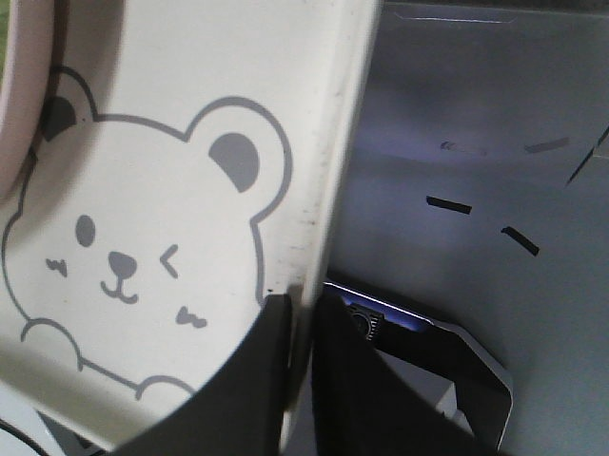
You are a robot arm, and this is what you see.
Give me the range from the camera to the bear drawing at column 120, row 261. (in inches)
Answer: 5.6 in
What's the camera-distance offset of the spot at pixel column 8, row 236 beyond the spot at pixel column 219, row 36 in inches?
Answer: 1.4 in
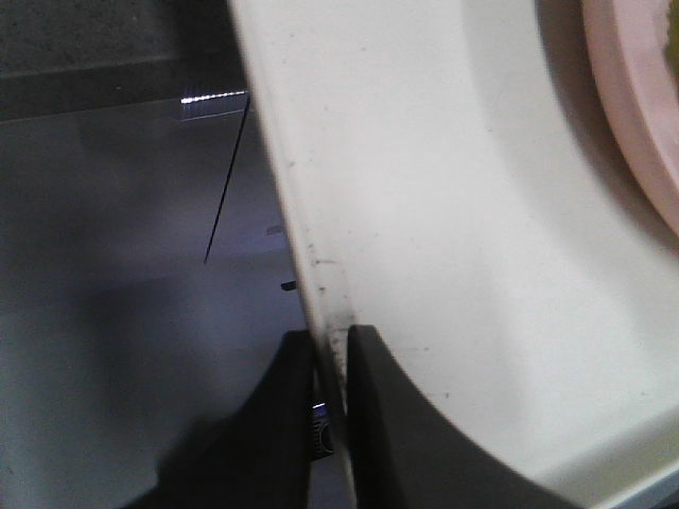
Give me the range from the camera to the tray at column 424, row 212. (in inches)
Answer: 5.5 in
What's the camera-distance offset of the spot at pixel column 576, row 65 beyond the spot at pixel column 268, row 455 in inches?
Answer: 3.5 in
